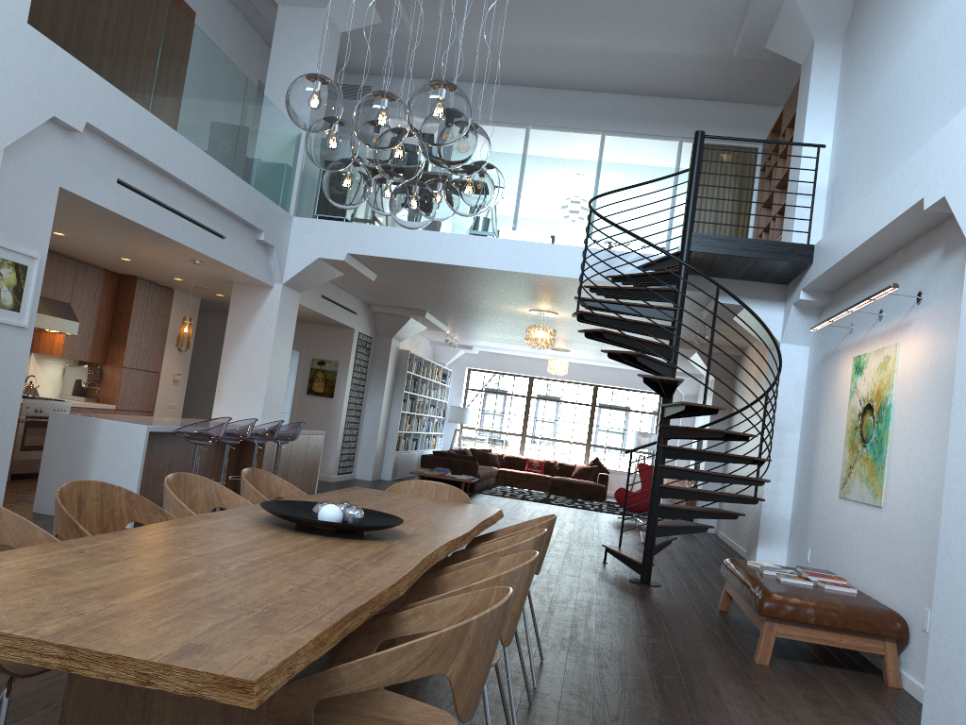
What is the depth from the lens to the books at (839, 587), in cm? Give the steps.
Edges: (817, 583), (857, 590)
Real size parallel to the image plane ≈ 29.2 cm
Size in the image = sqrt((857 - 817)^2 + (590 - 583)^2) = 41 px
Focal length ≈ 840 px
Distance from the camera = focal length * real size / size in the image = 840 * 29.2 / 41 = 598.2 cm
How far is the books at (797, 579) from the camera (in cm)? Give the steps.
Edges: (775, 576), (813, 582)
Real size parallel to the image plane ≈ 27.3 cm
Size in the image = sqrt((813 - 775)^2 + (582 - 576)^2) = 38 px
Distance from the camera = focal length * real size / size in the image = 840 * 27.3 / 38 = 603.5 cm
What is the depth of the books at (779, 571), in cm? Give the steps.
Edges: (759, 569), (797, 572)
Real size parallel to the image plane ≈ 28.5 cm
Size in the image = sqrt((797 - 759)^2 + (572 - 569)^2) = 38 px
Distance from the camera = focal length * real size / size in the image = 840 * 28.5 / 38 = 630.0 cm
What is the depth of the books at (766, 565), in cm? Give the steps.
Edges: (746, 561), (780, 568)
Real size parallel to the image plane ≈ 27.1 cm
Size in the image = sqrt((780 - 746)^2 + (568 - 561)^2) = 35 px
Distance from the camera = focal length * real size / size in the image = 840 * 27.1 / 35 = 650.4 cm
